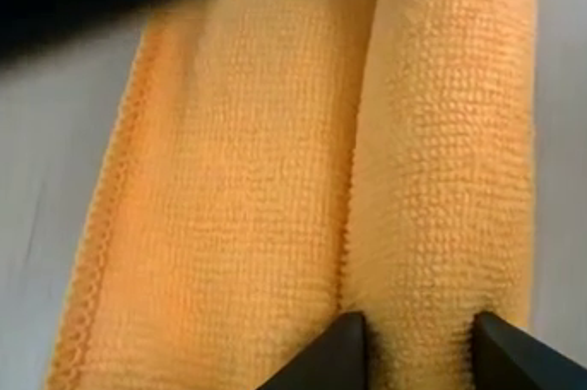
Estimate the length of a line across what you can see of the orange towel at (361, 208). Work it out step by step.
Actual size: about 8.6 cm
Edges: (103, 166), (528, 235)
Size in the image = sqrt((528 - 103)^2 + (235 - 166)^2) = 431 px
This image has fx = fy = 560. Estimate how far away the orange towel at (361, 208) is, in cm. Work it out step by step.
Distance = focal length * actual size / size in the image = 560 * 8.6 / 431 = 11.2 cm
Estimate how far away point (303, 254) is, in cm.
11.0
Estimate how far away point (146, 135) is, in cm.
11.5
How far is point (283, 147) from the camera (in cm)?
11.6
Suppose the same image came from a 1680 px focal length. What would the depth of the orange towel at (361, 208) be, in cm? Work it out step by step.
Distance = focal length * actual size / size in the image = 1680 * 8.6 / 431 = 33.5 cm
